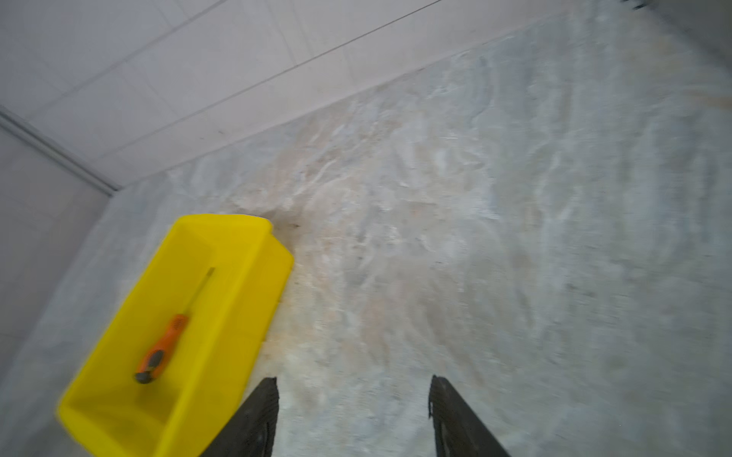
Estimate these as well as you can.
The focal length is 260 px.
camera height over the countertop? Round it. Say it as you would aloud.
Ten inches.
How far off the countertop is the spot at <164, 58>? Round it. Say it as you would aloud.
Seven inches.
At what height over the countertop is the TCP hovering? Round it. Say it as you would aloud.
Six inches.
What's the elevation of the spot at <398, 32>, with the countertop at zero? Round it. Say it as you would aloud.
Two inches.
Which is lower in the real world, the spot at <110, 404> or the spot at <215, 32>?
The spot at <110, 404>.
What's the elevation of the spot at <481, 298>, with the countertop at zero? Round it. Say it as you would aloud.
Zero inches.
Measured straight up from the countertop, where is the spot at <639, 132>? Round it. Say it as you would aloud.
Zero inches.
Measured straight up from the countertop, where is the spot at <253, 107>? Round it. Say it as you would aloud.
Two inches.
